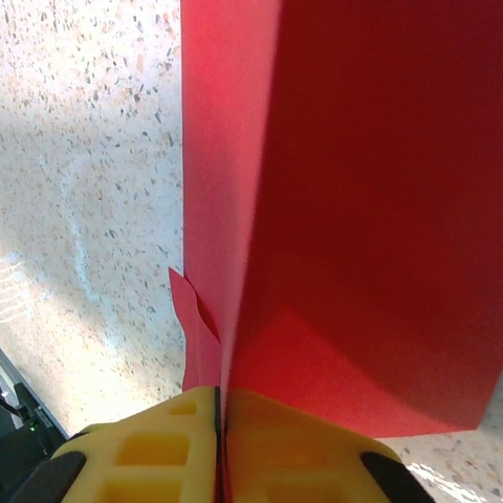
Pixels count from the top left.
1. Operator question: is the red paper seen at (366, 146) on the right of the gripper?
Yes.
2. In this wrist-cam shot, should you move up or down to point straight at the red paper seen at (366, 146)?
up
